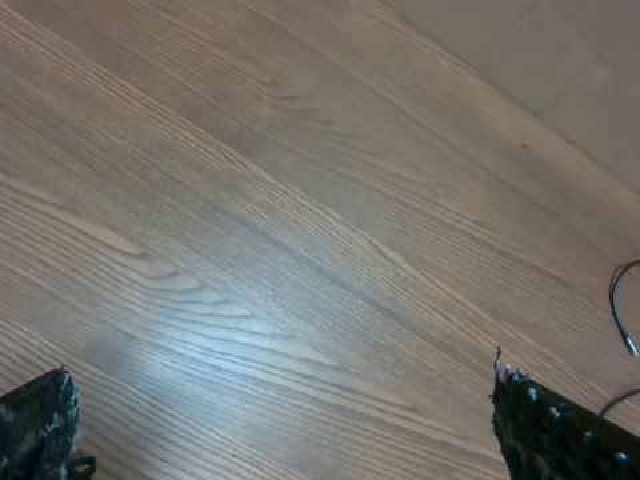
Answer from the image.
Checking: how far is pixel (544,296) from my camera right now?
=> 65.1 centimeters, roughly.
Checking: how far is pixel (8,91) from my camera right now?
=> 43.1 centimeters, roughly.
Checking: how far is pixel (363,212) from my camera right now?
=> 56.5 centimeters, roughly.
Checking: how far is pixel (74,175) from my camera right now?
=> 43.5 centimeters, roughly.
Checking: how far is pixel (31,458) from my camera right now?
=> 7.8 centimeters, roughly.
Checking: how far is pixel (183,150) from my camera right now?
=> 49.0 centimeters, roughly.
